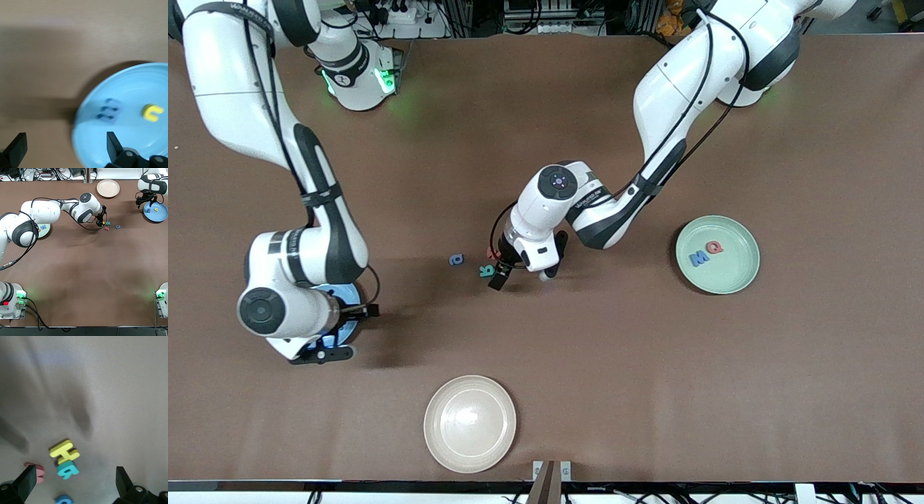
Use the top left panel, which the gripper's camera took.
What's the forward offset of the blurred blue letter at (108, 110) from the fingertips along the tool axis? Tell me briefly.
Answer:
About 3.0 centimetres, forward only.
Give me the fingertip distance to the yellow letter at (147, 113). Tell me briefly.
Answer:
About 12.0 centimetres from the yellow letter at (147, 113).
Move the end effector until it points at the blurred blue letter at (108, 110) — how far in each direction, sideways and vertical? Reply in plain English.
Answer:
5.7 centimetres to the right and 2.0 centimetres up in the gripper's frame.
